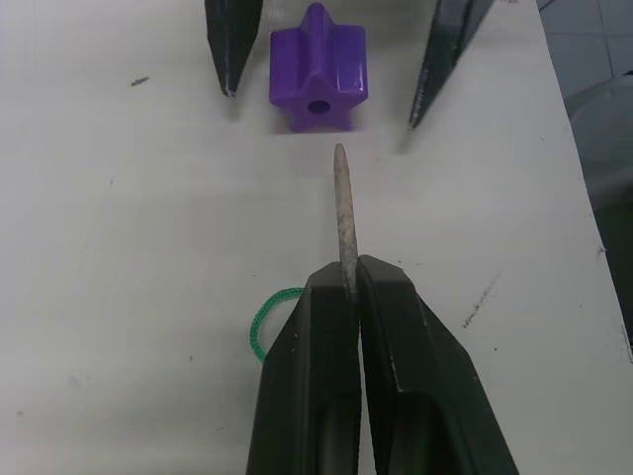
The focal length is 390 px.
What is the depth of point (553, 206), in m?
0.126
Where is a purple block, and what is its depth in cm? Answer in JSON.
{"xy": [319, 56], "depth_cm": 11.4}
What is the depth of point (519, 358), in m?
0.110
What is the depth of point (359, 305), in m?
0.087
